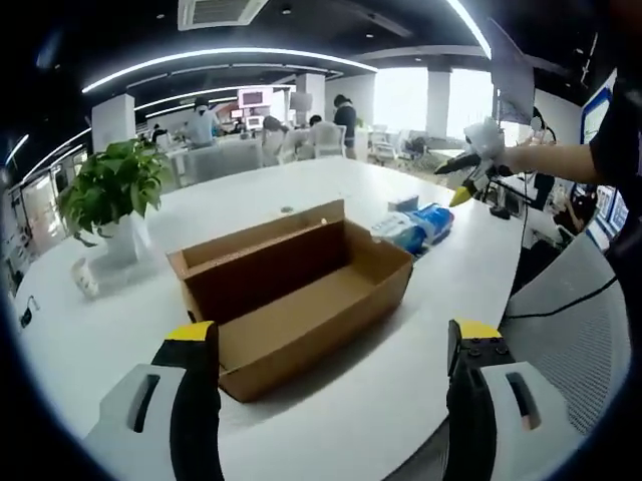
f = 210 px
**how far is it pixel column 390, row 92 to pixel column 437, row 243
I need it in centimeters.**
571.8 centimeters

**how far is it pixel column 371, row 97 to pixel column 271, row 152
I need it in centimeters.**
421.0 centimeters

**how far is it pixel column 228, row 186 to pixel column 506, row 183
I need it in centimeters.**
124.6 centimeters

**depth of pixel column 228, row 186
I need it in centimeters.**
82.7 centimeters

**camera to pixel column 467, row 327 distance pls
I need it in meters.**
0.085 meters

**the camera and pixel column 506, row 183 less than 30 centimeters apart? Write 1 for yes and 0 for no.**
0

